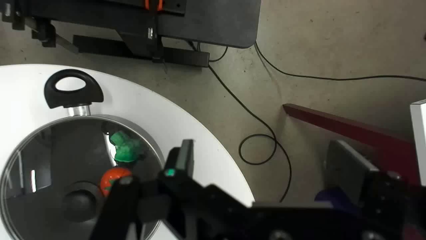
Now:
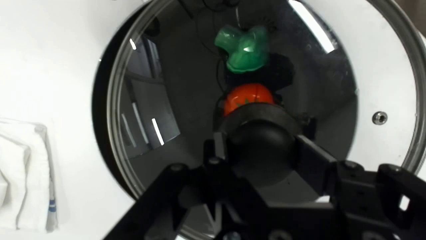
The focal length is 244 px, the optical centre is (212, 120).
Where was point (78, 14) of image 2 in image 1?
[37, 102]
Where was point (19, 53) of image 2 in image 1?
out of view
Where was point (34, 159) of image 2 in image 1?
out of view
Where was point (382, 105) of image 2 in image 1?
hidden
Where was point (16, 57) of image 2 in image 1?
out of view
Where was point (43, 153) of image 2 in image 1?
out of view
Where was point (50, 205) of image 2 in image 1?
out of view
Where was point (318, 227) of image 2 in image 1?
on the gripper
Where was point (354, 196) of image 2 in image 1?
on the gripper
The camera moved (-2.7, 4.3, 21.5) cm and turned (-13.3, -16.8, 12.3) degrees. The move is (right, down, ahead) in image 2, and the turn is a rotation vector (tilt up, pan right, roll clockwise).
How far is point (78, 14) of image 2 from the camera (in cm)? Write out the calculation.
Same point in image 1: (37, 102)
Lens distortion: small
With the camera's turn undone = (37, 102) rotated by (13.3, 16.8, -12.3) degrees = (120, 77)
Shift in y = 77 − 14 = 63 px
Pixels from centre = 77 − 120 = -43 px
Depth = (focal length × move down − pixels from centre × move ahead) / shift = (244 × 4.3 − (-43) × 21.5) / 63 = (1049.2 − (-924.5)) / 63 = 1973.7 / 63 = 31.3 cm
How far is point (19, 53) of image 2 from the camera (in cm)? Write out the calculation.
Same point in image 1: out of view, so can't triangulate
Depth ≈ 33.2 cm
